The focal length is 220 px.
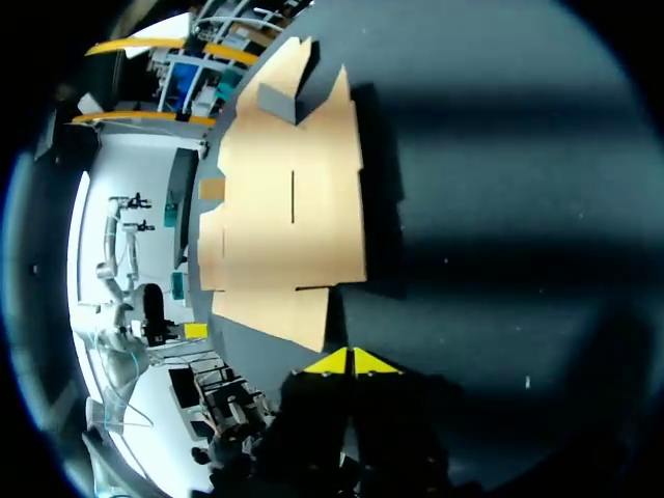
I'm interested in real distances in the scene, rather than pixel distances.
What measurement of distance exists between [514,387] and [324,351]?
0.115m

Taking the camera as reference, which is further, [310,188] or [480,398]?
[310,188]

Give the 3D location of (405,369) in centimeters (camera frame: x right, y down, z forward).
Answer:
(2.9, 5.2, 9.8)

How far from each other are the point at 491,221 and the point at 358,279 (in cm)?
6.1

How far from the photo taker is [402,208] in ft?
0.322

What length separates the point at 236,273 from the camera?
0.800 ft

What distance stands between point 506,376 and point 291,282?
147 millimetres

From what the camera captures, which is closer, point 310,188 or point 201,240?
point 310,188

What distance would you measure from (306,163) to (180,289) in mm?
2839

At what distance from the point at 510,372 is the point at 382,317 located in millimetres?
69

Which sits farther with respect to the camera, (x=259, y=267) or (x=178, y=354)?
(x=178, y=354)

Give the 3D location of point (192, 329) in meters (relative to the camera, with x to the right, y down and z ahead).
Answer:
(-0.246, 0.100, 0.272)

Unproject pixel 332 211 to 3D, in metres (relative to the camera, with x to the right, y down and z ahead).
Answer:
(-0.009, -0.033, 0.126)

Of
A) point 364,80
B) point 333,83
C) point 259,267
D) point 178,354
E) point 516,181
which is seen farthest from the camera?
point 178,354

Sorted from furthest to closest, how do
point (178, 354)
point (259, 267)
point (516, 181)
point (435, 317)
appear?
point (178, 354), point (259, 267), point (435, 317), point (516, 181)

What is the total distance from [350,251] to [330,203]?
0.144 ft

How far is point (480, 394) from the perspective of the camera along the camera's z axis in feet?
0.231

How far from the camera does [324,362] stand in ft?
0.292

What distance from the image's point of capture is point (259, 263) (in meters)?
0.194

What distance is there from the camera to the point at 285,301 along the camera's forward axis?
0.161 metres

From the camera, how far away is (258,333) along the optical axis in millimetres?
207

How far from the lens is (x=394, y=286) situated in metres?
0.102

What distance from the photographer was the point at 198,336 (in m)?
0.277
